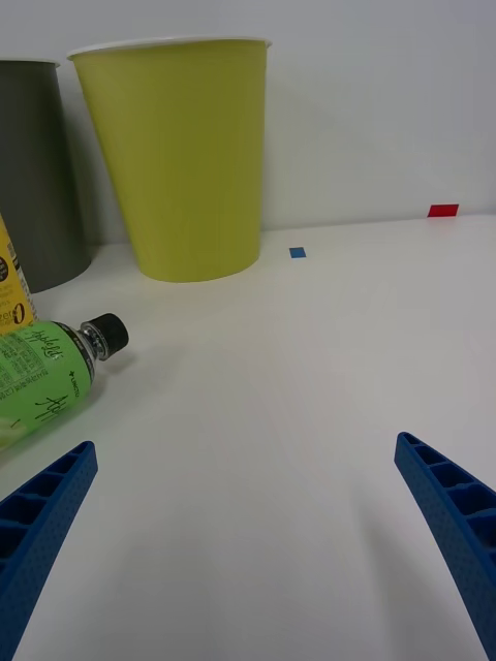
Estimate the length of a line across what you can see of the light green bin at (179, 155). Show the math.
Actual span ≈ 22.7 cm
Edges: (168, 40), (176, 281)
Span in pixels = √((176 − 168)² + (281 − 40)²) = 241 px
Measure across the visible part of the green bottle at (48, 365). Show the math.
Actual span ≈ 6.0 cm
Edges: (25, 327), (74, 406)
Span in pixels = √((74 − 25)² + (406 − 327)²) = 93 px
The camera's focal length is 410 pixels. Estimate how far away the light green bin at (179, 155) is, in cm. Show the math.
Distance from the camera = focal length × actual span / span in pixels = 410 × 22.7 / 241 = 38.6 cm
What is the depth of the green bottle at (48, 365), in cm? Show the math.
Distance from the camera = focal length × actual span / span in pixels = 410 × 6.0 / 93 = 26.5 cm
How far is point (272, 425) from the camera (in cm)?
26.1
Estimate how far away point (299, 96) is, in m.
0.520
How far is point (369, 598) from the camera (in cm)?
16.9
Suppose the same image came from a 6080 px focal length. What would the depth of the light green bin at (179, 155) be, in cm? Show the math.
Distance from the camera = focal length × actual span / span in pixels = 6080 × 22.7 / 241 = 572.7 cm
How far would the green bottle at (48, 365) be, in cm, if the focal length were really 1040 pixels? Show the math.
Distance from the camera = focal length × actual span / span in pixels = 1040 × 6.0 / 93 = 67.1 cm
